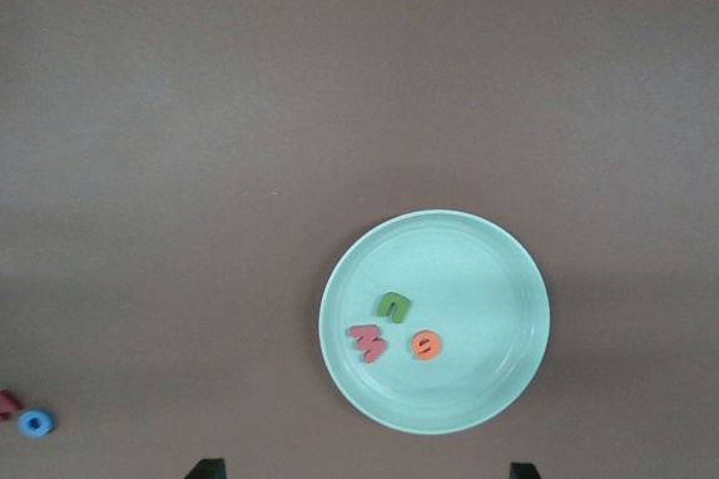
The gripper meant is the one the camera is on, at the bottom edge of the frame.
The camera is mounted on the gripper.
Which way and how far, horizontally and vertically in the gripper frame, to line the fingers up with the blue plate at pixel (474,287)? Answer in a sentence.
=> To line the gripper up with the blue plate at pixel (474,287) in its own frame, it should move 7.5cm right and 3.7cm up.
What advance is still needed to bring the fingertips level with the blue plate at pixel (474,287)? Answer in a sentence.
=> The forward offset of the blue plate at pixel (474,287) from the gripper's fingertips along the gripper's pointing direction is 27.0cm.
